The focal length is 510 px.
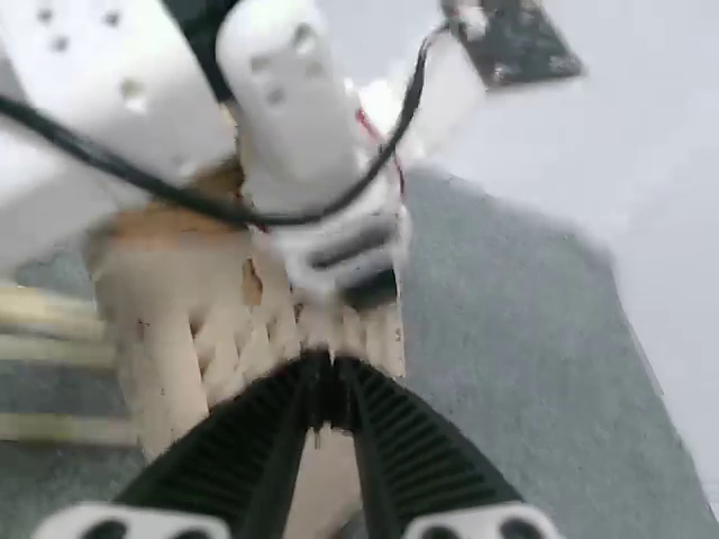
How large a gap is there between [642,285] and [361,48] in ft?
1.410

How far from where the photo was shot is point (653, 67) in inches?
20.46

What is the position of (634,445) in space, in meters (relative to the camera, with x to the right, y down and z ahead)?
(0.248, 0.165, 0.478)

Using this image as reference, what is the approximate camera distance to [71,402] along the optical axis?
28.0cm

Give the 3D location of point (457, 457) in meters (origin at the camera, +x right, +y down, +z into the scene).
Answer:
(0.016, 0.033, 0.090)

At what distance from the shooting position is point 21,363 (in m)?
0.281

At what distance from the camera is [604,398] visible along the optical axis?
1.648ft

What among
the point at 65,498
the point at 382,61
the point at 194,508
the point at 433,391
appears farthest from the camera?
the point at 382,61

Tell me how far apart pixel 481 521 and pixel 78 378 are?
11.18 inches

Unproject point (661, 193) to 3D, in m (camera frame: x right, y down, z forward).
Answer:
(0.352, -0.093, 0.617)

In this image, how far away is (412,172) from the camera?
61.5 centimetres

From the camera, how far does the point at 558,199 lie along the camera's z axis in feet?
2.119

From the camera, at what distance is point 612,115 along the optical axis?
0.560m

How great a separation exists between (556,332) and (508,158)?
21.5 cm

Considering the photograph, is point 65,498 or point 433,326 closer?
point 65,498

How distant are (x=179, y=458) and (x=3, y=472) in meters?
0.227

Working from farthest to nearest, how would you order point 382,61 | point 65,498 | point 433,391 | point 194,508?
point 382,61, point 433,391, point 65,498, point 194,508

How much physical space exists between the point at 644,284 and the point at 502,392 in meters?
0.291

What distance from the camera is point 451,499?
0.267 ft

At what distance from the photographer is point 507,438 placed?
0.409 meters

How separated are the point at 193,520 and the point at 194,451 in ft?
0.057

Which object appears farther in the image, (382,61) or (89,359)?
(382,61)

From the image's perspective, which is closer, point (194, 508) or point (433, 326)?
point (194, 508)
